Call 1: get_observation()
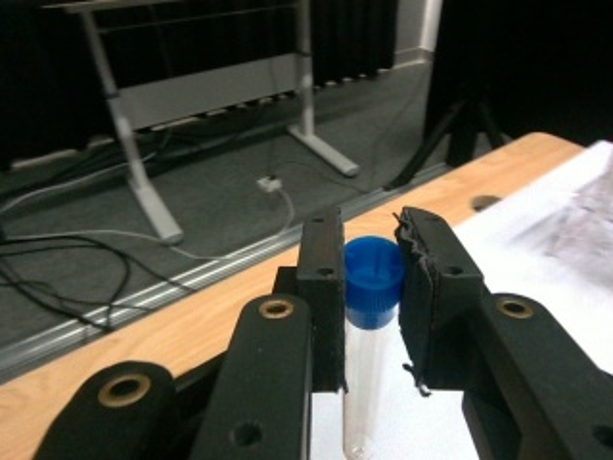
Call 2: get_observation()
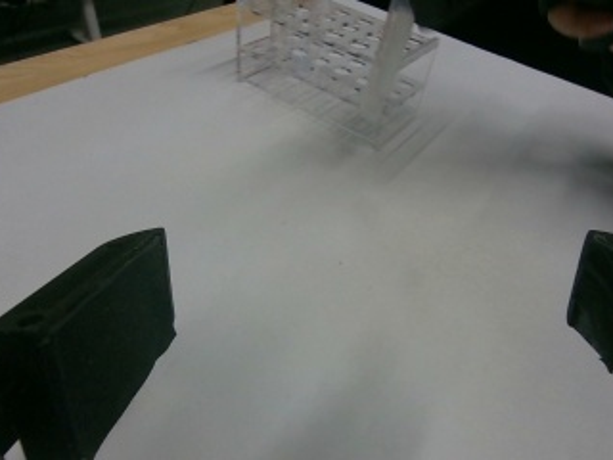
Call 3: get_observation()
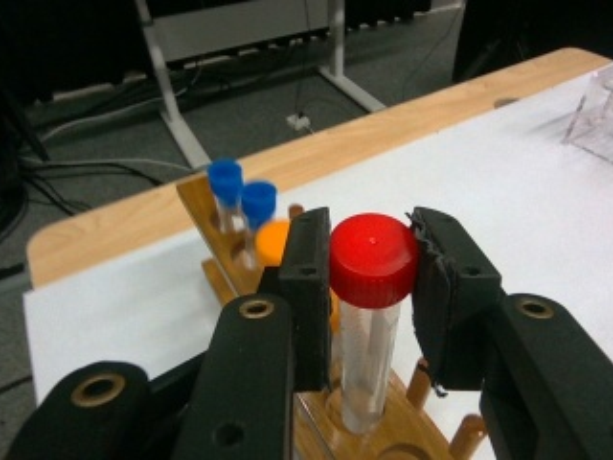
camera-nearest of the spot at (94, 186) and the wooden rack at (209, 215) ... wooden rack at (209, 215)
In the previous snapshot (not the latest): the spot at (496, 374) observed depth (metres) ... 0.21
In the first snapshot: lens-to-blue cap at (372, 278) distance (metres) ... 0.09
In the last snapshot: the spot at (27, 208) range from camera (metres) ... 1.37
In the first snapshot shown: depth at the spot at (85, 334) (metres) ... 1.14
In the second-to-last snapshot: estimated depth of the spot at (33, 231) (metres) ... 0.25
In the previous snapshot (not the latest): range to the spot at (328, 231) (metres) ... 0.27
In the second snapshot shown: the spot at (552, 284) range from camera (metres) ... 0.26
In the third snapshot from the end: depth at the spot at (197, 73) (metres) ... 1.58
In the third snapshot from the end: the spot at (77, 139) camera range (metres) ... 1.90
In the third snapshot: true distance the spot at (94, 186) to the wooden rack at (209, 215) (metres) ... 1.38
